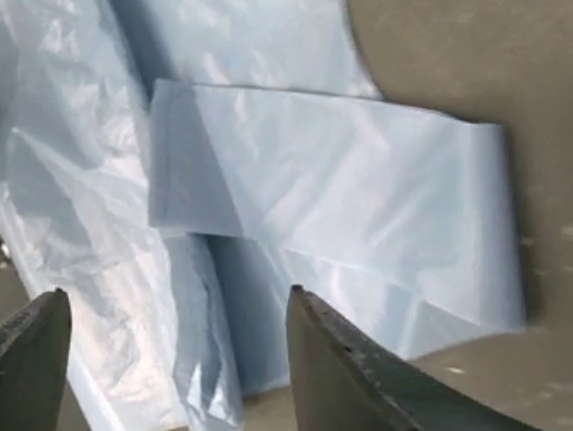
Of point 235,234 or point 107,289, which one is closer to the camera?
point 235,234

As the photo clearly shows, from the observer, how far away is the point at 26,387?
106 mm

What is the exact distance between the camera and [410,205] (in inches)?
8.47

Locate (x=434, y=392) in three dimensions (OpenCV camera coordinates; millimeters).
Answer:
(20, 24, 95)

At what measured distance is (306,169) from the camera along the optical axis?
9.15 inches

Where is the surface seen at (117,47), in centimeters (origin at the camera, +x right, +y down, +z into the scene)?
(-6.6, -6.6, 25.7)

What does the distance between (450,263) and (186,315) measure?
0.366 feet

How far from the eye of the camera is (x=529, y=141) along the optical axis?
0.626 ft

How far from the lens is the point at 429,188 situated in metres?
0.21

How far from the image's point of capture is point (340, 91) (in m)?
0.22

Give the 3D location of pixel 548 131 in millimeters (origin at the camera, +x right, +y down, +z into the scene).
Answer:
(68, -22, 187)

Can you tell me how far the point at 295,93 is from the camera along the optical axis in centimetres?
22.5

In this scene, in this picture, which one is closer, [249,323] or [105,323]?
[249,323]

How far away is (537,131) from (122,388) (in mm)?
217

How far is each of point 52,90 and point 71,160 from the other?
3.2cm

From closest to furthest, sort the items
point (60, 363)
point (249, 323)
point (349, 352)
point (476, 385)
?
1. point (349, 352)
2. point (60, 363)
3. point (476, 385)
4. point (249, 323)

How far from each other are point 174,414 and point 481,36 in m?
0.20

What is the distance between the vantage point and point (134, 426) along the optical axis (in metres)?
0.32

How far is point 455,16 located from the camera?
0.19 meters

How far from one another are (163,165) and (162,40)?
0.156 feet

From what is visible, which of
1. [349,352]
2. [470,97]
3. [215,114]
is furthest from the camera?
[215,114]

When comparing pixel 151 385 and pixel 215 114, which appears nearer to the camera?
pixel 215 114

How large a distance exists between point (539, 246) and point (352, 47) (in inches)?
3.11
